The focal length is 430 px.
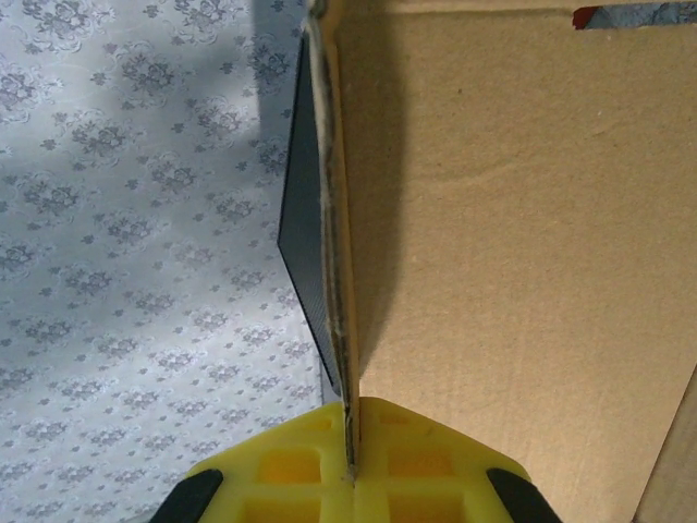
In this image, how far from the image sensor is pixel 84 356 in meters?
0.58

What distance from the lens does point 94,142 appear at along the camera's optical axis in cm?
45.6

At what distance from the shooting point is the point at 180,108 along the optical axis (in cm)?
47.4

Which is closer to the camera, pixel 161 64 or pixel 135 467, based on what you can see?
pixel 161 64

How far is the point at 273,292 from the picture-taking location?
26.14 inches

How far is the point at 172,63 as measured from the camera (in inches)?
17.65

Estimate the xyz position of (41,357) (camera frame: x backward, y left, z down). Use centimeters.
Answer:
(-55.8, 40.9, 12.7)

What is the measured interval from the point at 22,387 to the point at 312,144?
1.794 feet

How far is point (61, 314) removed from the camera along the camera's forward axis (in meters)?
0.54

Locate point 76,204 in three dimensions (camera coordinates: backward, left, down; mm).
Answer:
(-480, 311, -66)

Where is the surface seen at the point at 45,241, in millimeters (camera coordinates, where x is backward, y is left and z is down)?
(-487, 352, -24)

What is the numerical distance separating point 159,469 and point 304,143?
2.314 feet

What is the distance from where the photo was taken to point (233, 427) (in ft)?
2.59

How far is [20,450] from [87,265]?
0.33 metres

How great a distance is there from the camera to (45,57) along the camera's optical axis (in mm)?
403

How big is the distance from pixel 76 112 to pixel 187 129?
109 mm

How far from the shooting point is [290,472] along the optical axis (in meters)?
0.07

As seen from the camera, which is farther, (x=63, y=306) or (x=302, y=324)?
(x=302, y=324)

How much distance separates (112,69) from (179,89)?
6.5 centimetres

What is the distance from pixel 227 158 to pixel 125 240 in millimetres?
162

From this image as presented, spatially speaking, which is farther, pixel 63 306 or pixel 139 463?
pixel 139 463

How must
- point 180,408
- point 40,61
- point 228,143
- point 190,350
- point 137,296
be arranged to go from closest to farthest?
1. point 40,61
2. point 228,143
3. point 137,296
4. point 190,350
5. point 180,408

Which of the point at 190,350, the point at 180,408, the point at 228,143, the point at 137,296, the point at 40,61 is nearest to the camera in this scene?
the point at 40,61
